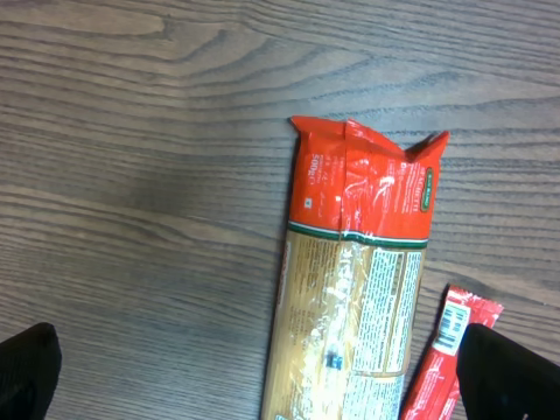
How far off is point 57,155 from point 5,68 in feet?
0.209

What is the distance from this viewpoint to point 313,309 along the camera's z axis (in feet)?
0.727

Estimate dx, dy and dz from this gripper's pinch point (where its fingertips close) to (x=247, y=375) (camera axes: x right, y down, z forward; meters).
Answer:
(-0.015, 0.079, 0.163)

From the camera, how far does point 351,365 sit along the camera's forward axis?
224 mm

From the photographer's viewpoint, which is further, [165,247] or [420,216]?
[165,247]

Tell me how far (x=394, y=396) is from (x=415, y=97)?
18.4cm

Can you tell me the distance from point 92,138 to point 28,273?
102 millimetres

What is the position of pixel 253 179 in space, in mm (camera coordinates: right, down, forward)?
(-17, -20, 243)

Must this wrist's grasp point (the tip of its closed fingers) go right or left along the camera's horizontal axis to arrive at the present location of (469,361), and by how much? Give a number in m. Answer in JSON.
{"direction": "right", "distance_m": 0.048}

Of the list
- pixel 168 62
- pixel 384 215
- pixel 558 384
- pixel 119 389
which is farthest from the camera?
pixel 119 389

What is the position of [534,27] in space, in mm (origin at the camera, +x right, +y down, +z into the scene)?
(155, -111, 240)

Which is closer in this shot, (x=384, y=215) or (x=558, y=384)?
(x=558, y=384)

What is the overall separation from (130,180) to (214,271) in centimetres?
8.1

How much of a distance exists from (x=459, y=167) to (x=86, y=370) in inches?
11.18

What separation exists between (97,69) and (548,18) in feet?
0.916

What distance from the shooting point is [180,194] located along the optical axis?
24.2cm

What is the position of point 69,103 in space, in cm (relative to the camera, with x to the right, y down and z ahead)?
(-13.5, -6.8, 23.2)

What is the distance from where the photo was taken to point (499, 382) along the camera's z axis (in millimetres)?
74

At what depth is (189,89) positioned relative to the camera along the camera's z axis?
0.770 ft

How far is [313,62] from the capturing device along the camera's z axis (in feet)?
0.775

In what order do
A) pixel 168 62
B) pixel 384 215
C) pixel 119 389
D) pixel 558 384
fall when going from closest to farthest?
pixel 558 384 < pixel 384 215 < pixel 168 62 < pixel 119 389

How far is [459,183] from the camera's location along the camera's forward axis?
0.249 m

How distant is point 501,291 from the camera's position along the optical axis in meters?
0.258

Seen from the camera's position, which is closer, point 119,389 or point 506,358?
point 506,358

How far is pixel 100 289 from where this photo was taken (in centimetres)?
24.7

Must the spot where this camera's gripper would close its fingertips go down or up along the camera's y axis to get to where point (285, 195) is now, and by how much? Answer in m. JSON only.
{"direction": "up", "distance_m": 0.043}

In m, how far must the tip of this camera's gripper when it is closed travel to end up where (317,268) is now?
0.126
